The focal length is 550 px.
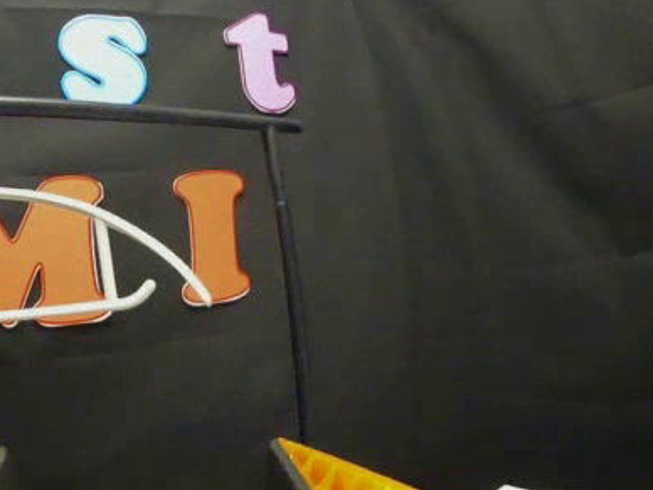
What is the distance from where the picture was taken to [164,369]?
3.470 feet

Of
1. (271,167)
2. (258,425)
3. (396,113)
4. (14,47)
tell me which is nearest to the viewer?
(271,167)

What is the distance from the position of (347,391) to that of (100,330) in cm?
66.3

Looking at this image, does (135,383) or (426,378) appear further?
(426,378)

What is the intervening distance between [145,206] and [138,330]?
0.295 meters

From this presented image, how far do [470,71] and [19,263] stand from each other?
122.3 cm

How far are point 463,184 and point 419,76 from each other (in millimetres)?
373

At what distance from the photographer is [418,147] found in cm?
148.4

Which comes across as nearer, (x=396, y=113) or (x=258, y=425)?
(x=258, y=425)

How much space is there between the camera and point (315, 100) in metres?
1.418

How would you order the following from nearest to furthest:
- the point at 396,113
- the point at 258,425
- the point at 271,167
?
1. the point at 271,167
2. the point at 258,425
3. the point at 396,113

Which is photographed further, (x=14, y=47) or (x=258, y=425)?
(x=258, y=425)

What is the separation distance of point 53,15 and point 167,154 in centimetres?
45.1

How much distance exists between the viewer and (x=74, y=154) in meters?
0.975

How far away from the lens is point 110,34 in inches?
41.71

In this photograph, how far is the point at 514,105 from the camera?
128.0cm

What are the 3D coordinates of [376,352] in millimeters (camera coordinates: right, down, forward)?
(145, 320, 1423)

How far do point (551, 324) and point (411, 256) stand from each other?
45.9 cm

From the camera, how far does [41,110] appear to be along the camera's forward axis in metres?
0.403

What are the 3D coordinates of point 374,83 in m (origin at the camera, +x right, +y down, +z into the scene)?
(0.169, -0.538, 1.577)

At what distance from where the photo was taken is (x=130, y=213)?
1.044 meters

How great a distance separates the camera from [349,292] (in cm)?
138.4

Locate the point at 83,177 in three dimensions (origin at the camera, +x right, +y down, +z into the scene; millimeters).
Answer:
(-477, -151, 980)
